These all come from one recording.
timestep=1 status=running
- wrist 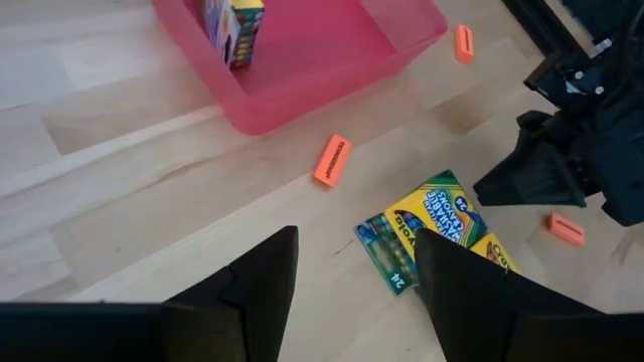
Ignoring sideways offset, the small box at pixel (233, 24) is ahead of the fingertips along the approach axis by 184 millimetres.
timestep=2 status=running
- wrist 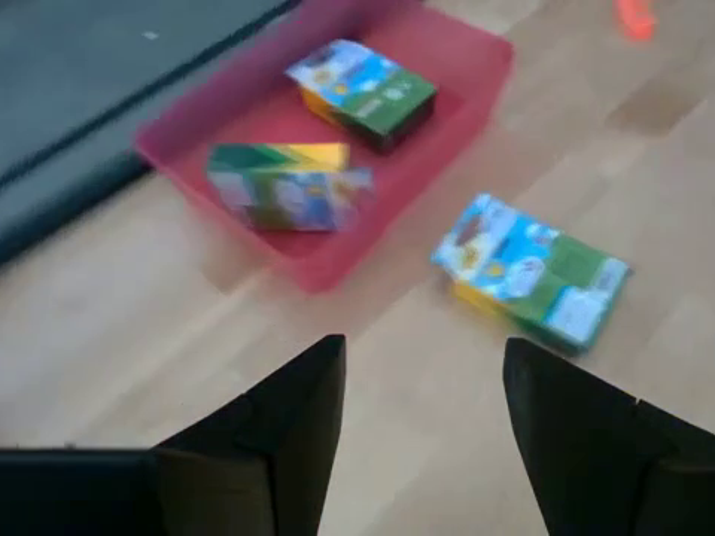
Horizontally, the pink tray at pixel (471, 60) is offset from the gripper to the right.
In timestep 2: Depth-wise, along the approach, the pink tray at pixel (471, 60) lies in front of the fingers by 357 millimetres.
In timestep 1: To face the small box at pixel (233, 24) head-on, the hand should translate 82 millimetres to the left and 87 millimetres up.
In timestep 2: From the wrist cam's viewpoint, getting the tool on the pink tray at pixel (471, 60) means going up.
